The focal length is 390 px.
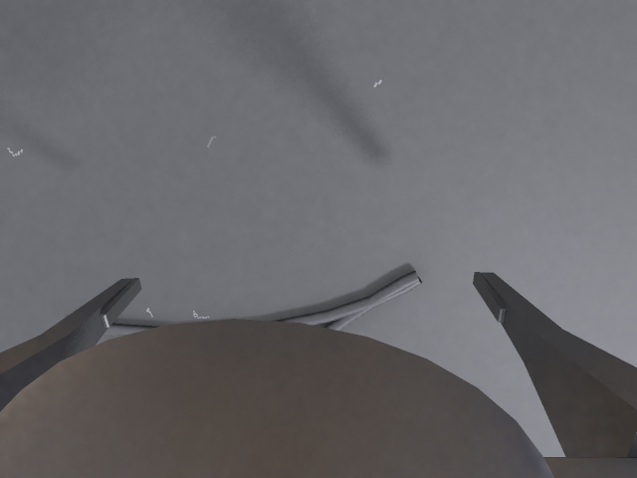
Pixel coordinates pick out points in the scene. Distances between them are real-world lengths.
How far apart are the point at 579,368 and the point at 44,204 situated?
0.180m

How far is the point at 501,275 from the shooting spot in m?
0.159

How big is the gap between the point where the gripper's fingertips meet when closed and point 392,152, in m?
0.057

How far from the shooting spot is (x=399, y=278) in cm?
15.9

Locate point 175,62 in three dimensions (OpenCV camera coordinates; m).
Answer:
(-0.048, -0.059, 0.131)

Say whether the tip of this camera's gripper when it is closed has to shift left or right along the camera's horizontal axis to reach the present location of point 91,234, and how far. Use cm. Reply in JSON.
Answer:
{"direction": "left", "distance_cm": 8.8}

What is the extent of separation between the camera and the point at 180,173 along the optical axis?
5.77 inches

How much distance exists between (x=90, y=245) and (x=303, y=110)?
10.3 centimetres

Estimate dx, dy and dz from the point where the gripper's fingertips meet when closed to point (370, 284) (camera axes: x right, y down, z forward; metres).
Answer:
(0.026, 0.006, 0.043)

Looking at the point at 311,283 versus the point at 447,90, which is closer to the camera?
the point at 447,90

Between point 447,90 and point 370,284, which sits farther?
point 370,284

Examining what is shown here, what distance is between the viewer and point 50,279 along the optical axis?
0.553 feet

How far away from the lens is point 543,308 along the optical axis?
0.540 ft

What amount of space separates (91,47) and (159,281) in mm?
90

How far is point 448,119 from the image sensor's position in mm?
135

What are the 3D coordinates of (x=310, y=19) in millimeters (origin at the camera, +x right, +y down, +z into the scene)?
(-3, -69, 124)

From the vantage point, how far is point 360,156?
0.463 feet

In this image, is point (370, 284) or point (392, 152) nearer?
point (392, 152)

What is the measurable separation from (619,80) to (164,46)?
149mm

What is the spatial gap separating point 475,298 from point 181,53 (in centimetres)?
14.4

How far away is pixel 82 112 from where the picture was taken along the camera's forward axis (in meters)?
0.139

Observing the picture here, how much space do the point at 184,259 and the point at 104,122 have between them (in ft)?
0.192

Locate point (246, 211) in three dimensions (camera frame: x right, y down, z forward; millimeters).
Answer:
(-28, -11, 152)

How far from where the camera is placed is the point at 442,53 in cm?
12.6
